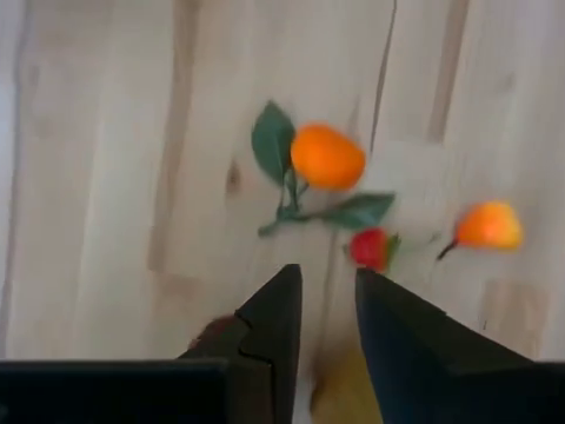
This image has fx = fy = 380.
Which way, and how far, should the hand shift sideways to be centered on the small yellow-orange pear? Use mm. Reply in plain English.
Answer:
Something like 102 mm right.
What's the lateral misalignment of the tiny strawberry relative to the jaws? Use mm. Reply in plain English.
Answer:
About 37 mm right, I think.
How far ahead of your fingertips is the tiny strawberry, counting only the way the gripper faces? Use mm. Reply in plain English.
Answer:
Estimated 116 mm.
Going 50 mm along the direction the fingers point: short of the small yellow-orange pear still?
Answer:
yes
